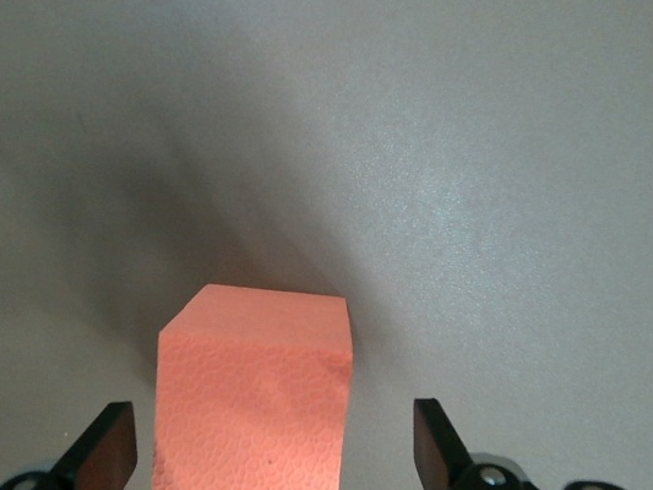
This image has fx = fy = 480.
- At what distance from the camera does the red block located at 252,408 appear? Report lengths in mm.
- The red block located at 252,408 lies at roughly 140 mm from the camera.
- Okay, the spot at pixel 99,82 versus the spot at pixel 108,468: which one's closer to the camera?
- Between the spot at pixel 99,82 and the spot at pixel 108,468, the one closer to the camera is the spot at pixel 108,468.
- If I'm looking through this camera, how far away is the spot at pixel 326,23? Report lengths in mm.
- From the viewpoint of this photo, the spot at pixel 326,23 is 182 mm away.
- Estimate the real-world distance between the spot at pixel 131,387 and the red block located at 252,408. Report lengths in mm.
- The spot at pixel 131,387 and the red block located at 252,408 are 89 mm apart.
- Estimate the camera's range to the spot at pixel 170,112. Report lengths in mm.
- From the lens, the spot at pixel 170,112 is about 185 mm away.
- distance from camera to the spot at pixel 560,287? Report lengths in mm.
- The spot at pixel 560,287 has a depth from the camera of 201 mm.
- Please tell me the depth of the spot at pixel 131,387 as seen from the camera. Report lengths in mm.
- Seen from the camera, the spot at pixel 131,387 lies at a depth of 202 mm.
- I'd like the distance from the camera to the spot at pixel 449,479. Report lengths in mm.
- The spot at pixel 449,479 appears at a camera distance of 117 mm.
